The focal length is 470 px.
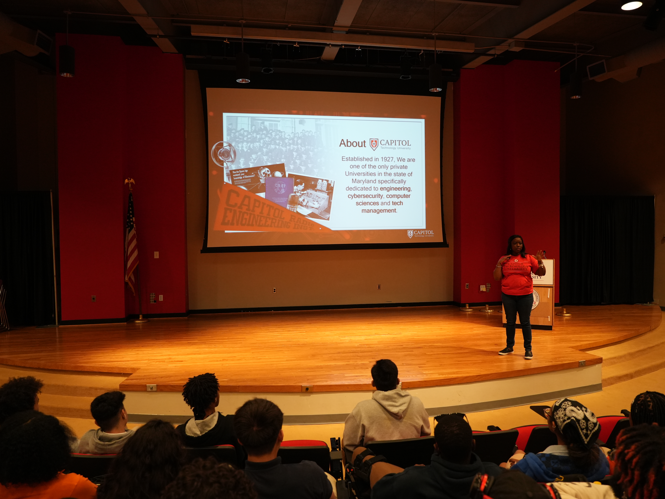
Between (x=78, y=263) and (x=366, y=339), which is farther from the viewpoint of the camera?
(x=78, y=263)

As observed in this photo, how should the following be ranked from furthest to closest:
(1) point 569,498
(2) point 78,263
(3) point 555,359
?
(2) point 78,263
(3) point 555,359
(1) point 569,498

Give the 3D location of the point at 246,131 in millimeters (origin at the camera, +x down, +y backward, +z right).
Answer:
(-1842, -7439, -1350)

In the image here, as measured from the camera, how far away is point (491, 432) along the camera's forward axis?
2.32 m

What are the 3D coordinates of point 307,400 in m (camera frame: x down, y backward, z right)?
(1.31, -4.09, -0.21)

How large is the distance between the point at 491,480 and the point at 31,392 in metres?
2.12

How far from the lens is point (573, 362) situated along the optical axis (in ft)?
15.3

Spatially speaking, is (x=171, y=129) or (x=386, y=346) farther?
(x=171, y=129)

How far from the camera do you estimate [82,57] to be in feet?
22.7

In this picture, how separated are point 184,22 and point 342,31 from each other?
2.23 meters

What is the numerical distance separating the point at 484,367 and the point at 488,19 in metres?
5.28

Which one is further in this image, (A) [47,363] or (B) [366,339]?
(B) [366,339]

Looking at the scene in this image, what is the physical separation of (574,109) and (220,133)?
23.0 ft

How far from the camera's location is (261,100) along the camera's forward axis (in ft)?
24.6

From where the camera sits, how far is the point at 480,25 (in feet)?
23.6

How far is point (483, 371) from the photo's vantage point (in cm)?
443

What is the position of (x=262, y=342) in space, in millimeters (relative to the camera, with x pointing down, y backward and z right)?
(1142, -5791, -852)

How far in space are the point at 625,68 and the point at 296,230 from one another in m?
5.57

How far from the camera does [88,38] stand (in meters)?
6.91

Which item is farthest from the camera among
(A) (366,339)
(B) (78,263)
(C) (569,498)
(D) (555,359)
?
(B) (78,263)

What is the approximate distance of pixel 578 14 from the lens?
662cm

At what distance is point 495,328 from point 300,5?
516 centimetres

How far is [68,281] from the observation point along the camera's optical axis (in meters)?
7.02
